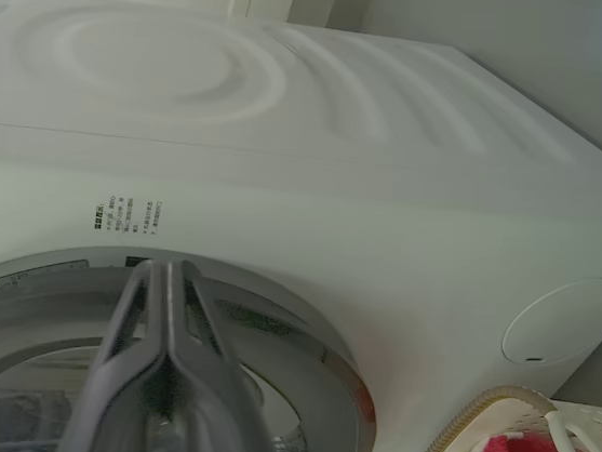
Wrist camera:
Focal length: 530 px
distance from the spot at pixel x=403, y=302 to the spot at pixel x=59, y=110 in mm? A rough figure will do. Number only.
330

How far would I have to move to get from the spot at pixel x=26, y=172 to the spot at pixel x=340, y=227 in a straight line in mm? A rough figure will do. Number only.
235

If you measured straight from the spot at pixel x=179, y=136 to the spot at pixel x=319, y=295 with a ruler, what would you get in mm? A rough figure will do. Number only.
174

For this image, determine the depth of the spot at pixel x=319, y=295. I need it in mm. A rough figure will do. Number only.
451

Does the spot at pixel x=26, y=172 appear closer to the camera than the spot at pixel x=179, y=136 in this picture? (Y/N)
Y

